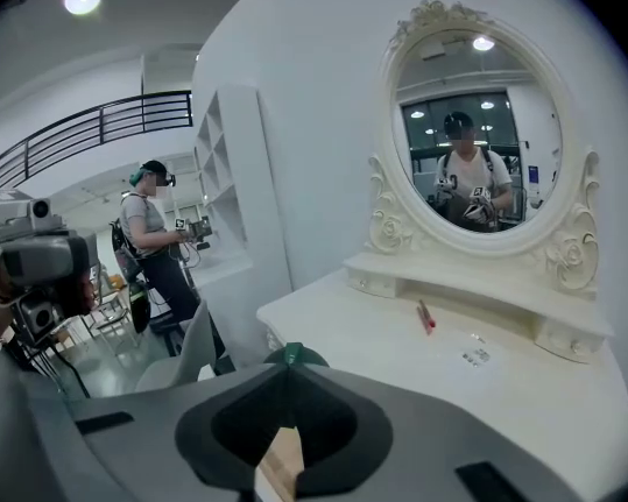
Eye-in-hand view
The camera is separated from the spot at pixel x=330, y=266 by 90 centimetres.
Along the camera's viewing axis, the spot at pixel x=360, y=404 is 6 centimetres out.
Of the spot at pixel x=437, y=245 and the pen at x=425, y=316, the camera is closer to the pen at x=425, y=316.
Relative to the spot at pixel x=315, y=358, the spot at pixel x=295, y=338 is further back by 26 centimetres.
